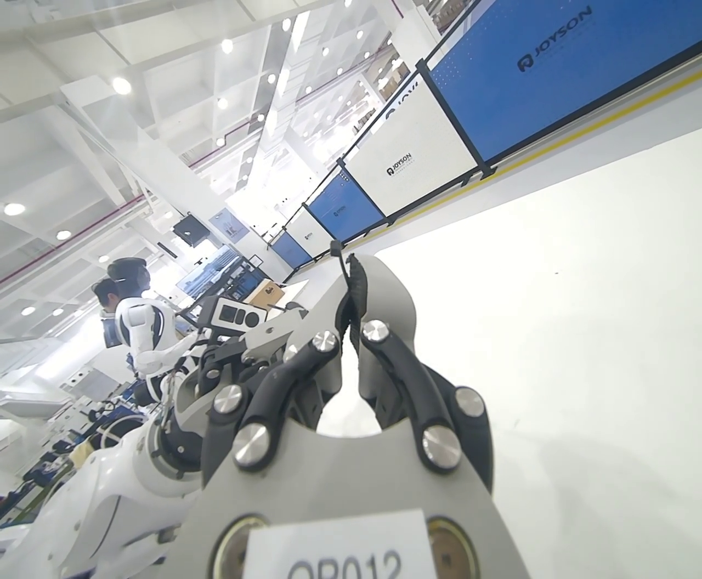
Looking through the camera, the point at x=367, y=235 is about 375.0 centimeters away.
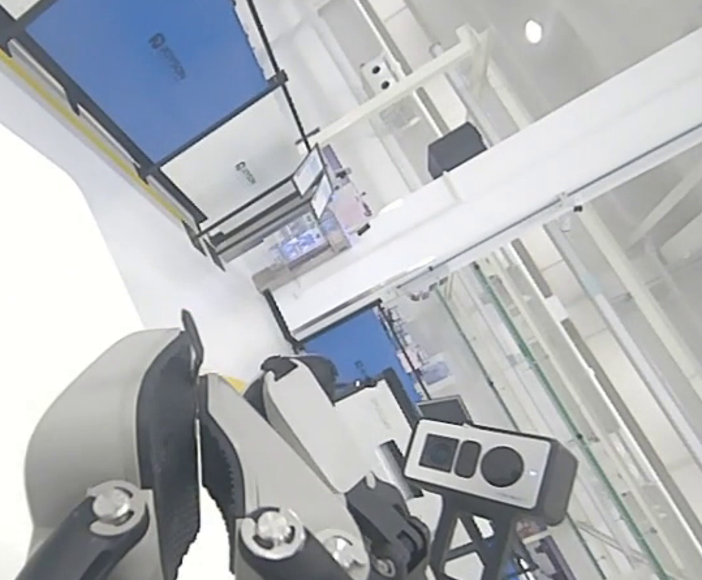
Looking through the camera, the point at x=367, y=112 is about 463.4 centimeters away.
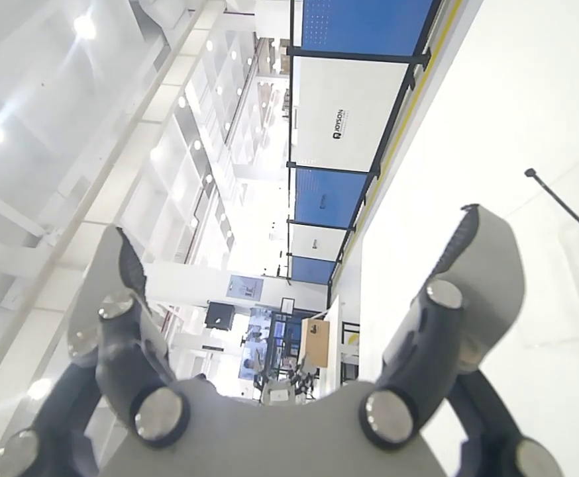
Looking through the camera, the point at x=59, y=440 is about 6.8 centimeters away.
